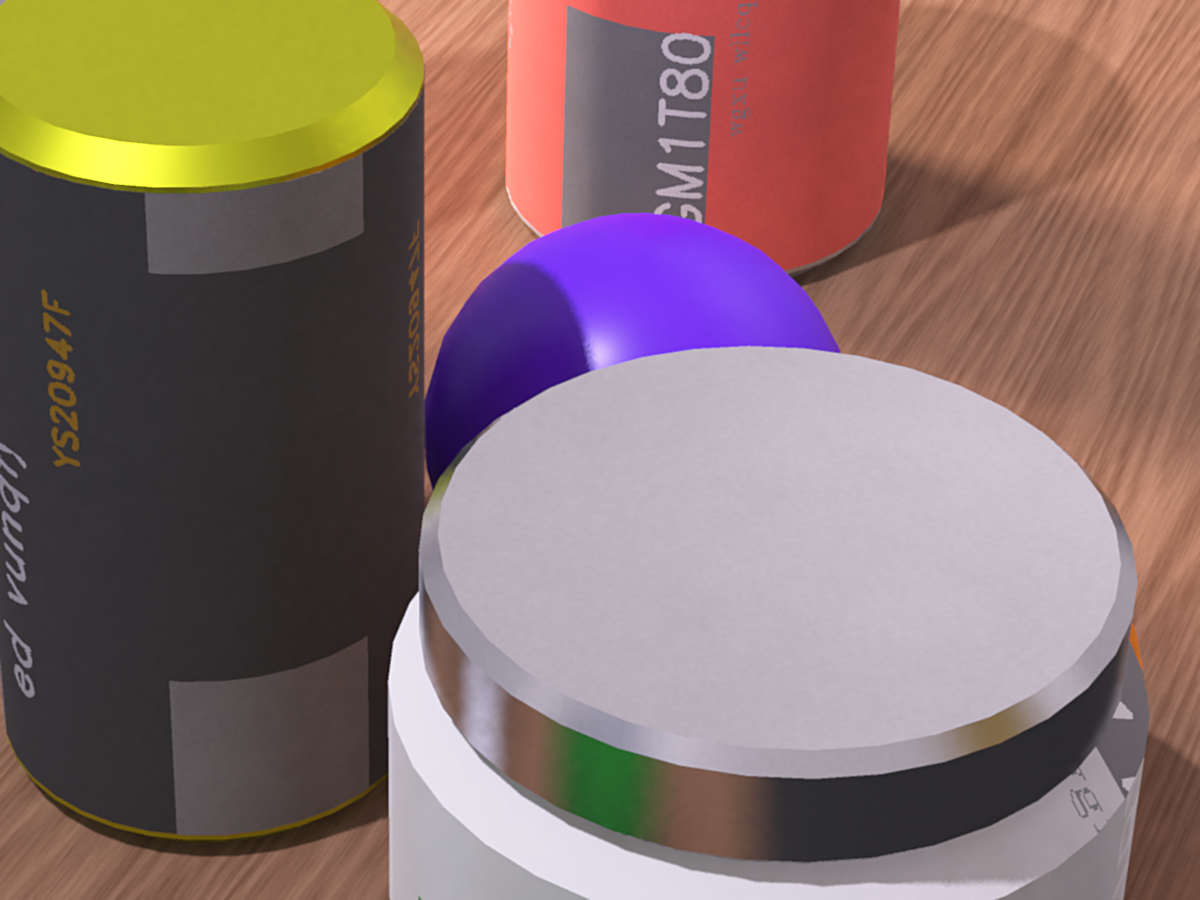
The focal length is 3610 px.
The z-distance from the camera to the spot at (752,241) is 67.4 cm.
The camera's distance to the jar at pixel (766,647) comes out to 37.2 cm.
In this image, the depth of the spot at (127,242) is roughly 48.4 cm.
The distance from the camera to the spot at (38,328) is 49.9 cm.
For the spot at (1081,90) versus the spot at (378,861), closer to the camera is the spot at (378,861).
